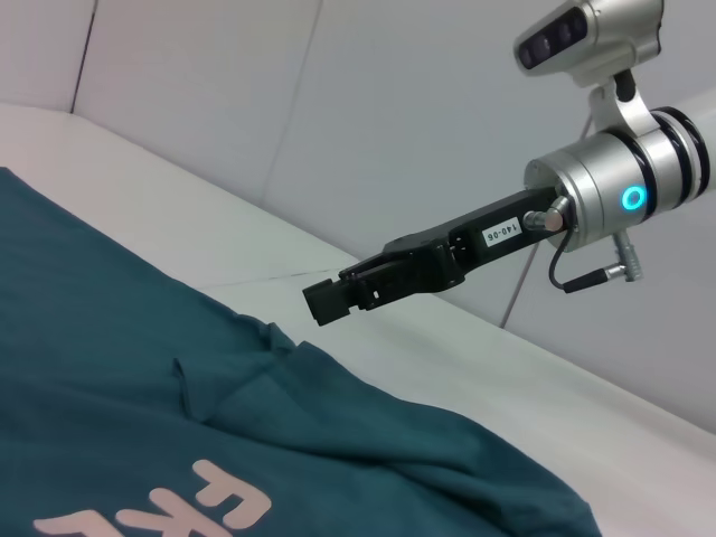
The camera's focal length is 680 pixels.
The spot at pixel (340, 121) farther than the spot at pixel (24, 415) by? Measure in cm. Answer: 55.8 centimeters.
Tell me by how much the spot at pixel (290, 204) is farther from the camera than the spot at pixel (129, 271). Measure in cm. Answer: 37.8 centimeters.
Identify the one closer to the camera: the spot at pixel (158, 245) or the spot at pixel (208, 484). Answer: The spot at pixel (208, 484).
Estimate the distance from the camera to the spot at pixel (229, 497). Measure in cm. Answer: 34.0 centimeters.
